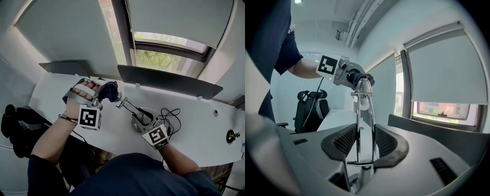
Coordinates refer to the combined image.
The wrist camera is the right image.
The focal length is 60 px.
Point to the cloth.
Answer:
[359, 78]

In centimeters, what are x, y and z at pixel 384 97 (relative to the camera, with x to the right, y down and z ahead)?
(22.5, 0.7, 74.5)

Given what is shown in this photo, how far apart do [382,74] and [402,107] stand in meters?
0.536

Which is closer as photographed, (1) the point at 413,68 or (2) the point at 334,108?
(1) the point at 413,68

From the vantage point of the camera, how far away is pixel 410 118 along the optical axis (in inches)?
20.01

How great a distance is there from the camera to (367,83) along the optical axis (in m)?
0.143

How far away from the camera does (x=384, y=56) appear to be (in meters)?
0.756

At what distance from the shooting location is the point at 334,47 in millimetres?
1391

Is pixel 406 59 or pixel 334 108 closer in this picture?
pixel 406 59

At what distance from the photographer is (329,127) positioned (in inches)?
21.75

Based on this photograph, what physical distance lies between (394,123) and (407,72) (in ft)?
1.872

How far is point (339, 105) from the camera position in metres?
1.522

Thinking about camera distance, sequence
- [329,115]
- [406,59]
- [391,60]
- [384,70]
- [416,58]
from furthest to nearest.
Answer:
1. [329,115]
2. [384,70]
3. [391,60]
4. [406,59]
5. [416,58]

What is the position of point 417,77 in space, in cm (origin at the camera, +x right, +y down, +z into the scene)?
(49.5, -19.5, 44.6)

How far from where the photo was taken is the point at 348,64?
0.613ft

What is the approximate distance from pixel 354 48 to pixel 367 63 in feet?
4.567

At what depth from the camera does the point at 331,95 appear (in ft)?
4.729

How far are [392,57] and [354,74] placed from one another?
72.5cm
